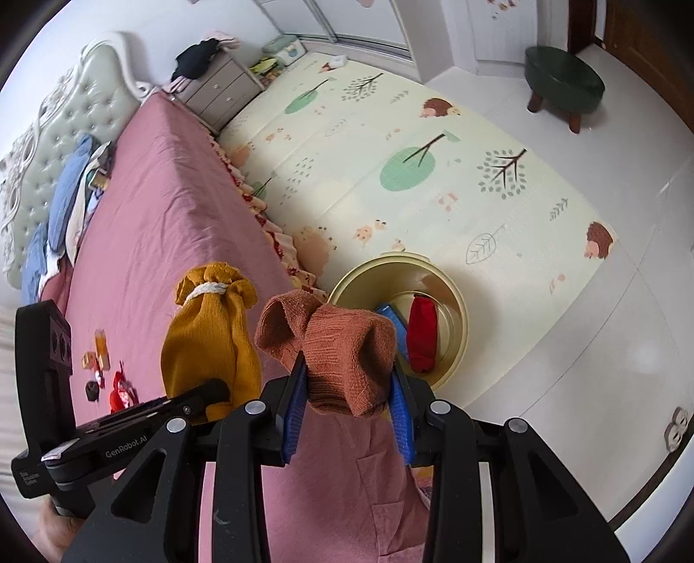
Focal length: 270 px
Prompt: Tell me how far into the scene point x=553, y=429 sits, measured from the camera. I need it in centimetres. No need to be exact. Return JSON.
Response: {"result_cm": 52}

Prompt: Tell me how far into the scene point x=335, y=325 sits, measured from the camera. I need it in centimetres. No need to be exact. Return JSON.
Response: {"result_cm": 11}

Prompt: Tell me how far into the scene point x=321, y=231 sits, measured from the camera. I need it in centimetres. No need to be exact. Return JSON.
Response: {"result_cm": 90}

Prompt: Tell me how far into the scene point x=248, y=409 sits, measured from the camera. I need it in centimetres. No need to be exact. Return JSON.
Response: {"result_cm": 7}

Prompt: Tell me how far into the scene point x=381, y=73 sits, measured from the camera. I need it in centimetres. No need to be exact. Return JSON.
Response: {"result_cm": 96}

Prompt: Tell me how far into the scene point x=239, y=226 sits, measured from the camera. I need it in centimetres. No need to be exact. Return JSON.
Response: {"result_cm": 56}

